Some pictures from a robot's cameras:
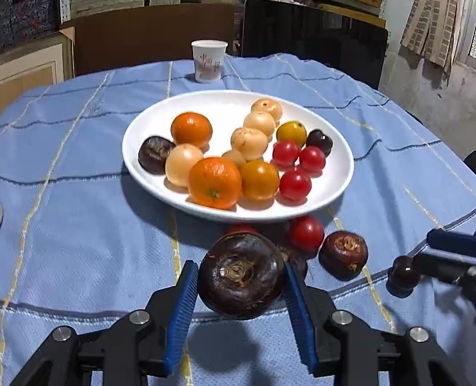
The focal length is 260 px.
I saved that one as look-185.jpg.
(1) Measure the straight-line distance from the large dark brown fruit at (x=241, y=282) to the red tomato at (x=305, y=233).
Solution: About 11.0 centimetres.
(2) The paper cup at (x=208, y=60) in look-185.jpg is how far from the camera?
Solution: About 47.2 centimetres.
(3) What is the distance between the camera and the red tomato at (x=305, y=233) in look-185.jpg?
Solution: About 20.6 centimetres.
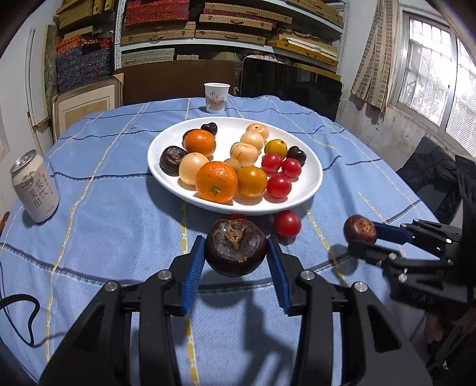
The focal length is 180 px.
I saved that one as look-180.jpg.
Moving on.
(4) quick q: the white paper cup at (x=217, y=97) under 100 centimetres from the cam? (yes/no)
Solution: Yes.
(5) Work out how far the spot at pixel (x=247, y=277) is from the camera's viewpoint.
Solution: About 15.6 centimetres.
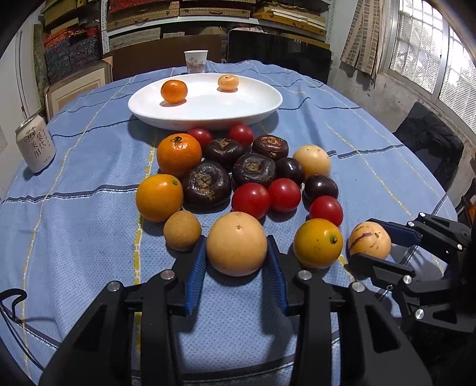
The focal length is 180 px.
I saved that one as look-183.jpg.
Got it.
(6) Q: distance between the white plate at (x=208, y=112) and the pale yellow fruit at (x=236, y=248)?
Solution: About 22.9 centimetres.
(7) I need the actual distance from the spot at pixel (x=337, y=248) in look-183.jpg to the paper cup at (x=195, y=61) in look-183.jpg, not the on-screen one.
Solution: About 56.6 centimetres.
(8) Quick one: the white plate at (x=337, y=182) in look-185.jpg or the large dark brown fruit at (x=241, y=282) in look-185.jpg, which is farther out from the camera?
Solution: The white plate.
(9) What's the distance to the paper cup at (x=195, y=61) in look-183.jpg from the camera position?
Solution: About 42.2 centimetres.
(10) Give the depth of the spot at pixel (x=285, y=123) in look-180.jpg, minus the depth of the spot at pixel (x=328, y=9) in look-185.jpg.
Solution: -72.8 centimetres.
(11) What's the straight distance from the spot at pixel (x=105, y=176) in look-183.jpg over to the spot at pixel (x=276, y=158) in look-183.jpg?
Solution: About 19.3 centimetres.
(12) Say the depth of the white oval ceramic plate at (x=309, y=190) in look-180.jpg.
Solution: About 21.0 centimetres.
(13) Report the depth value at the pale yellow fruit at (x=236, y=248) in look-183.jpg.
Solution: About 9.7 centimetres.
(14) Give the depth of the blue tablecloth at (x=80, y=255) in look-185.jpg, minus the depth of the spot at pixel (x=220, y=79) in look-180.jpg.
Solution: -94.4 centimetres.
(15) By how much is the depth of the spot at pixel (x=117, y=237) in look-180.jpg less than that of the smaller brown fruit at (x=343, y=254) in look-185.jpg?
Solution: 3.2 centimetres.
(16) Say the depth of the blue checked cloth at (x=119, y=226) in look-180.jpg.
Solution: About 17.5 centimetres.
